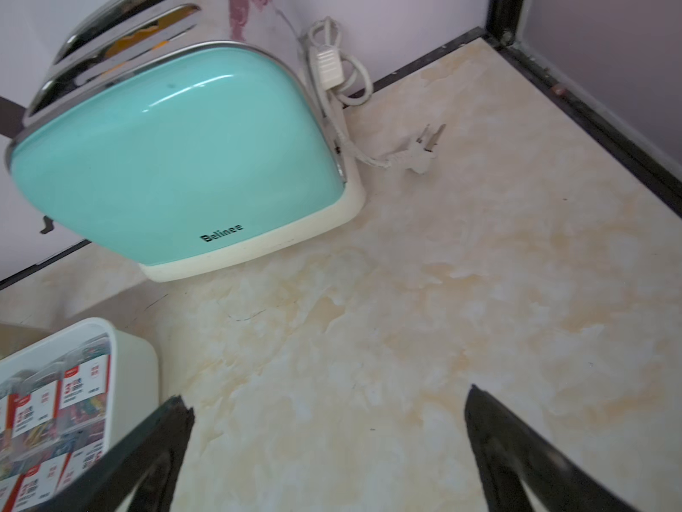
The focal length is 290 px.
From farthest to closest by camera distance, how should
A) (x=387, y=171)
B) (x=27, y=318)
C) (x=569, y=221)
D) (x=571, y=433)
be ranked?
1. (x=27, y=318)
2. (x=387, y=171)
3. (x=569, y=221)
4. (x=571, y=433)

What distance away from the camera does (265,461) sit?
24.7cm

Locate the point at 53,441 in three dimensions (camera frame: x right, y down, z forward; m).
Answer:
(-0.281, 0.169, 0.271)

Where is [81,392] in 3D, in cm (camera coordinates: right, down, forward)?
(-25.3, 12.4, 27.1)

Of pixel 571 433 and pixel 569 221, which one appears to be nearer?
pixel 571 433

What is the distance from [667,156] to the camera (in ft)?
0.939

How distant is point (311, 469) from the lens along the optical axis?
0.236m

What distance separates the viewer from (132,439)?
0.236 ft

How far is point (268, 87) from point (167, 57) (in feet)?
0.207

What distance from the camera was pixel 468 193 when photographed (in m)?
0.294

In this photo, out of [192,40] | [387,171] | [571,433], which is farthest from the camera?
[387,171]

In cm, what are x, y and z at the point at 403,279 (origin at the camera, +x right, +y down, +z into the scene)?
(5.9, 2.1, 27.7)

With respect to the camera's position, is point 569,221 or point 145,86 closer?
point 145,86

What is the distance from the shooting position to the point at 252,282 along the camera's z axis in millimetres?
323

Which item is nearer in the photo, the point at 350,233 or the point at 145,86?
the point at 145,86

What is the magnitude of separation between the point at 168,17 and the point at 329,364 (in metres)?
0.297

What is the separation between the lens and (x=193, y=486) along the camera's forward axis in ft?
0.838

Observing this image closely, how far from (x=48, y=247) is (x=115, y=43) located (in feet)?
1.361

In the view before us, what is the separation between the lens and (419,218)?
0.976ft

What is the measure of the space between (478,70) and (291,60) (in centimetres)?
26.2

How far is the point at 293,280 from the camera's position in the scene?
310 millimetres

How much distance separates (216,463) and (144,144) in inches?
10.14

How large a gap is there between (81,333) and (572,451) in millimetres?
438
